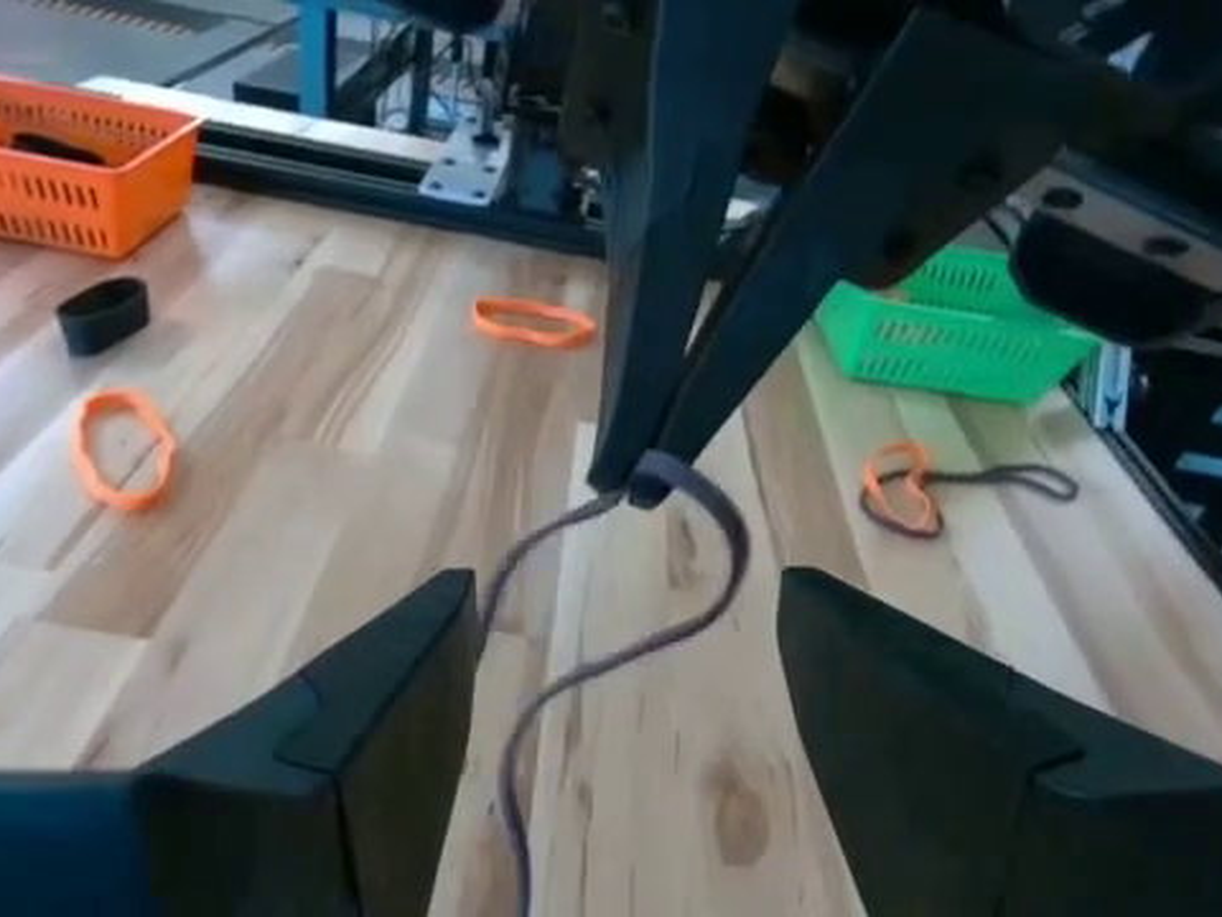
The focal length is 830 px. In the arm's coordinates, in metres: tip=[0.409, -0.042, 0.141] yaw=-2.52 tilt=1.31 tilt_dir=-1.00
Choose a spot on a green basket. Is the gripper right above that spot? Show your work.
Green basket: pixel (955, 340)
Spot straight below the gripper: below the image
Offset right in the image ≈ 0.234 m
Offset up in the image ≈ 0.349 m
Image right, in the arm's axes = (cos(yaw), sin(yaw)) = (cos(-2.52), sin(-2.52)) = (-0.813, -0.582)
Image up, in the arm's axes = (-sin(yaw), cos(yaw)) = (0.582, -0.813)
Move = offset right × image right + offset up × image up = 0.234 × (-0.813, -0.582) + 0.349 × (0.582, -0.813) = (0.013, -0.420) m
Goal = tip + move = (0.409, -0.042) + (0.013, -0.420) = (0.422, -0.462) m
Length of the move = √(0.013² + (-0.420)²) = 0.420 m
Lined up (within 0.02 m)? 0.420 ≥ 0.02, so no
